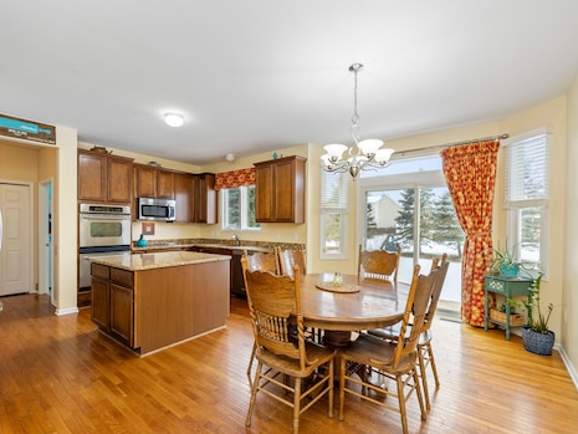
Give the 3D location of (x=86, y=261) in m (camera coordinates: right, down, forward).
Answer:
(-2.92, 0.65, 4.15)

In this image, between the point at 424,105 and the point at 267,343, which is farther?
the point at 424,105

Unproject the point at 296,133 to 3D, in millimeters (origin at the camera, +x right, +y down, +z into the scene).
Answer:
(75, -1156, 4387)

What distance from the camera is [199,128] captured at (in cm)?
411

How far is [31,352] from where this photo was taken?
269 cm

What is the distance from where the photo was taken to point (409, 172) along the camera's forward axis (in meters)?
4.46

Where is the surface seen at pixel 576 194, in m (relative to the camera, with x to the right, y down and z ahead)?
(2.42, -0.18, 2.77)

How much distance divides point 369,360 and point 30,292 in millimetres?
5856

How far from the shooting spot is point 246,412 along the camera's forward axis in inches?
78.2

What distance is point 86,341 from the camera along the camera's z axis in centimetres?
301

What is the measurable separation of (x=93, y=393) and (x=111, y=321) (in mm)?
991

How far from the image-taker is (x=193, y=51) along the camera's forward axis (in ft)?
7.63

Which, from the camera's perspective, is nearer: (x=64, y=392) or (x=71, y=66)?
(x=64, y=392)

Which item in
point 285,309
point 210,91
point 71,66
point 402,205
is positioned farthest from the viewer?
point 402,205

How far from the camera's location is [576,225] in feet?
9.01

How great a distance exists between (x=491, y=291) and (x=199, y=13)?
393 centimetres

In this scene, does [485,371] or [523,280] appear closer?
[485,371]

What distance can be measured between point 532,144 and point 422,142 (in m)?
1.19

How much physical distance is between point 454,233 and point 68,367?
4546 millimetres

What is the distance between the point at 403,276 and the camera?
4.62 m

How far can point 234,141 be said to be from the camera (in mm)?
4736

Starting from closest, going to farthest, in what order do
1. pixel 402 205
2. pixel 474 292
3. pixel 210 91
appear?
pixel 210 91 < pixel 474 292 < pixel 402 205

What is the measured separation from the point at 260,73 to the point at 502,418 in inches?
122
